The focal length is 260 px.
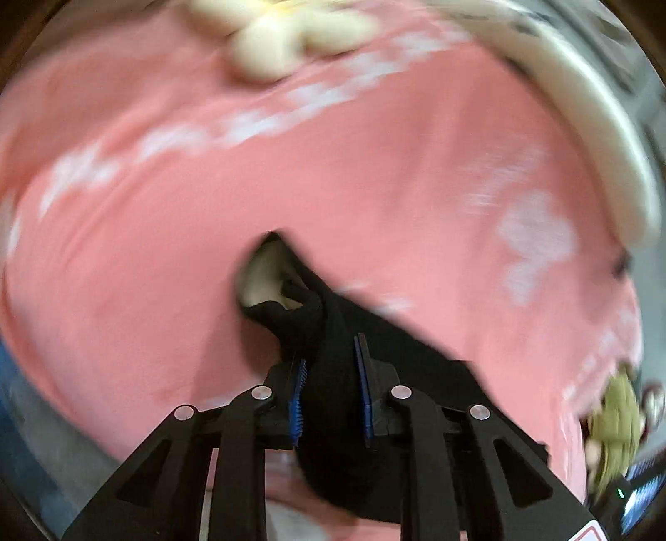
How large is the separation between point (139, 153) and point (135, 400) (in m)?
0.272

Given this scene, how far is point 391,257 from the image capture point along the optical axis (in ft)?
1.220

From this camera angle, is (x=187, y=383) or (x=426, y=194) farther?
(x=426, y=194)

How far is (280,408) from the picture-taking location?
0.073 meters

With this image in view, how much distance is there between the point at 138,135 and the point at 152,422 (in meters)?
0.322

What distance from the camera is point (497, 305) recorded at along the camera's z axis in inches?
19.46

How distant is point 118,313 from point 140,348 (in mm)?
33

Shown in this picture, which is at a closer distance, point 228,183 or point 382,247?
point 228,183

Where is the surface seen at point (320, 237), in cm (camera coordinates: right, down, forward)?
(-1.6, -5.0, 30.5)

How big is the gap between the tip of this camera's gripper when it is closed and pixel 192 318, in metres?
0.119

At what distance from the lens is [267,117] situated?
381 mm

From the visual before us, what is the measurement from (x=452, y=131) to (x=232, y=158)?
1.399ft

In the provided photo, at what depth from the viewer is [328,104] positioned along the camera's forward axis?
0.414 metres

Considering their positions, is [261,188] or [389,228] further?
[389,228]

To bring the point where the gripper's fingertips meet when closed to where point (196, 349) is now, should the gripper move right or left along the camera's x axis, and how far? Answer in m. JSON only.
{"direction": "left", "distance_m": 0.103}

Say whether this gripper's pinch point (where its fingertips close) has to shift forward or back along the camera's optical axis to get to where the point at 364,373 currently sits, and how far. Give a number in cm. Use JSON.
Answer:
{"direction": "back", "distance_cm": 4.2}

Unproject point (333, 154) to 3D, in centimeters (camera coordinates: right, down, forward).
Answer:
(-0.1, -21.6, 40.5)

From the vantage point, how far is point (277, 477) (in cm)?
15.5

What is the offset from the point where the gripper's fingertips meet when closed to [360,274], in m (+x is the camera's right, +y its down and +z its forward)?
(0.031, -0.040, 0.173)

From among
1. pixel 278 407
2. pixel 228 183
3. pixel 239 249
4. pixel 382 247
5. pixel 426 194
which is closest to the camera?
pixel 278 407

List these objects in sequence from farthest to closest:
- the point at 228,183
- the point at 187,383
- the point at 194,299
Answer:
the point at 228,183, the point at 194,299, the point at 187,383

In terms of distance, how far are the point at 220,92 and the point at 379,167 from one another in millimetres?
319

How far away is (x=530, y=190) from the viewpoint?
46.0 cm

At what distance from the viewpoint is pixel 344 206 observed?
0.371 meters

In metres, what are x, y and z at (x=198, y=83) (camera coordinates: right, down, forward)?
(-0.215, -0.313, 0.276)

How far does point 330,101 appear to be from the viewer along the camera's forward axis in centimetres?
41.4

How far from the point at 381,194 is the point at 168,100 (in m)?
0.377
